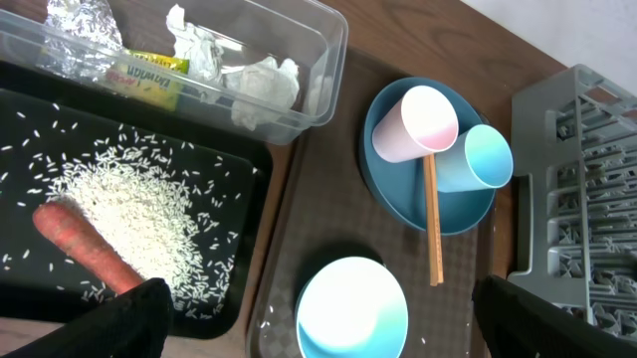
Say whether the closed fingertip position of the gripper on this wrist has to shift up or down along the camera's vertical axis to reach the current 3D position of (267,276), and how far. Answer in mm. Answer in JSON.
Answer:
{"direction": "down", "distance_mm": 67}

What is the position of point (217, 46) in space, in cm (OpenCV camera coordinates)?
(-10.9, -14.1, 33.9)

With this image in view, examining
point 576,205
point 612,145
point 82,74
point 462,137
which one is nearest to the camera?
point 82,74

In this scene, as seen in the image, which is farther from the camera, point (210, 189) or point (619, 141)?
point (619, 141)

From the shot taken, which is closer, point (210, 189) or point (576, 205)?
point (210, 189)

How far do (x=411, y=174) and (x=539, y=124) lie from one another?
0.781ft

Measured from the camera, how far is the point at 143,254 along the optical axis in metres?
0.29

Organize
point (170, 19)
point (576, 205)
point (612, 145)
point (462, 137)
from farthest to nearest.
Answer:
point (612, 145) > point (576, 205) > point (462, 137) > point (170, 19)

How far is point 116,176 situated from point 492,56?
0.60m

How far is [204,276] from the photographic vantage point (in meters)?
0.31

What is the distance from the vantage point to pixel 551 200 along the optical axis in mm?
440

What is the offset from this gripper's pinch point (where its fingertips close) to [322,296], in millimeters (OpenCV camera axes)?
(3, 91, 247)

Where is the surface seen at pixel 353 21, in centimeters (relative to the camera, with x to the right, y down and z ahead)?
(4.8, -22.8, 46.4)

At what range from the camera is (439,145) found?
13.94 inches

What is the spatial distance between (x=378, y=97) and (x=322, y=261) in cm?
20.3

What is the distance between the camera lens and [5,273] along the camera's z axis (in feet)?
0.85

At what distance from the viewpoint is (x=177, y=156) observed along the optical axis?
1.082ft

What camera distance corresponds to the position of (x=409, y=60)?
0.49m

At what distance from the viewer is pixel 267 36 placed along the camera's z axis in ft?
1.22

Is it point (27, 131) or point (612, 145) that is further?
point (612, 145)

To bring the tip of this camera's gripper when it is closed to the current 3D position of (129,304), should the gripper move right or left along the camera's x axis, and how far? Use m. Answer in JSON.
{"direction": "left", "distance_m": 0.044}

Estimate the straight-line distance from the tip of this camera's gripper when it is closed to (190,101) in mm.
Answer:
249

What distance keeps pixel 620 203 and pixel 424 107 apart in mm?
373

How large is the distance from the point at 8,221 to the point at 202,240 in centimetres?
15.5

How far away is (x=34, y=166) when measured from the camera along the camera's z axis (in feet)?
0.93

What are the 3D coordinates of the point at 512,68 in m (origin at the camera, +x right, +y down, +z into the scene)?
(0.344, -0.201, 0.576)

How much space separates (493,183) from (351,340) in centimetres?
24.0
